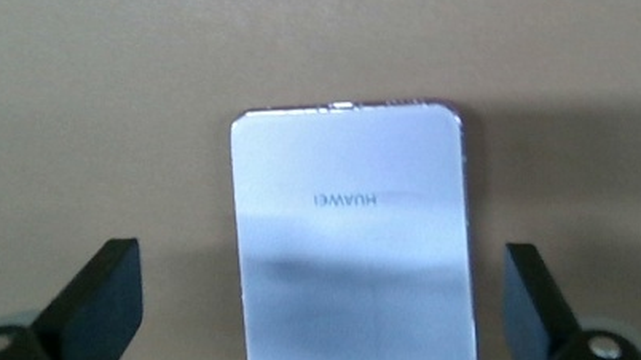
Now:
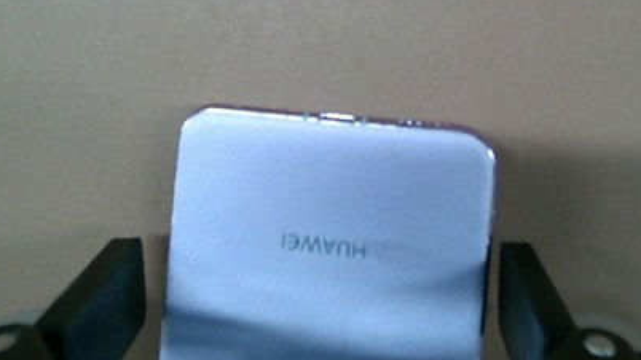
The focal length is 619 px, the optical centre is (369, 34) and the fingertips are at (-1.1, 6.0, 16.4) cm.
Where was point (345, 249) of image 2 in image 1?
[361, 200]
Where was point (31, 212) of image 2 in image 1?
[129, 201]
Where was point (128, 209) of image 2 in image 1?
[198, 190]
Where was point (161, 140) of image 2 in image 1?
[215, 138]
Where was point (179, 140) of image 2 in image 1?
[230, 138]
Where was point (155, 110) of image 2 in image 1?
[206, 116]
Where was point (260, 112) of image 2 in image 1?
[286, 110]
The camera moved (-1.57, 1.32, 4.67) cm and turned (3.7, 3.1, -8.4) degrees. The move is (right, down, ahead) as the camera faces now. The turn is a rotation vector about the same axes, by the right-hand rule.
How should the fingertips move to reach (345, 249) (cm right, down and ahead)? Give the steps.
Match in image 1: (361, 200)
Lens distortion: small
With the camera's turn undone = (361, 200) rotated by (-3.7, -3.1, 8.4) degrees = (299, 239)
Shift in x = 299 - 345 = -46 px
Pixels from centre = 299 - 369 = -70 px
Depth = (focal length * move right - pixels from centre * move ahead) / shift = (619 * (-1.57) - (-70) * 4.67) / (-46) = (-971.83 - (-326.9)) / (-46) = -644.93 / (-46) = 14.0 cm
Right of the camera = (x - centre x) * depth / focal length = (345 - 369) * 14.0 / 619 = -0.5 cm
Down from the camera = (y - centre y) * depth / focal length = (249 - 34) * 14.0 / 619 = 4.9 cm
From the fingertips = (right, down, depth) - fingertips = (-0.5, 4.9, 14.0) - (-1.1, 6.0, 16.4) = (0.6, -1.1, -2.4) cm
Would closing now pinch that exact spot? maybe
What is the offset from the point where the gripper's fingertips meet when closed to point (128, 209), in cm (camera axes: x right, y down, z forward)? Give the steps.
Match in image 1: (198, 190)
Lens distortion: small
With the camera's turn undone = (198, 190) rotated by (-3.7, -3.1, 8.4) degrees = (133, 206)
Shift in x = 133 - 128 = 5 px, too small to triangulate
Depth by eye ≈ 15.9 cm
Right of the camera = (x - centre x) * depth / focal length = (128 - 369) * 15.9 / 619 = -6.2 cm
Down from the camera = (y - centre y) * depth / focal length = (209 - 34) * 15.9 / 619 = 4.5 cm
From the fingertips = (right, down, depth) - fingertips = (-6.2, 4.5, 15.9) - (-1.1, 6.0, 16.4) = (-5.1, -1.5, -0.5) cm
Would closing now pinch that exact spot? no
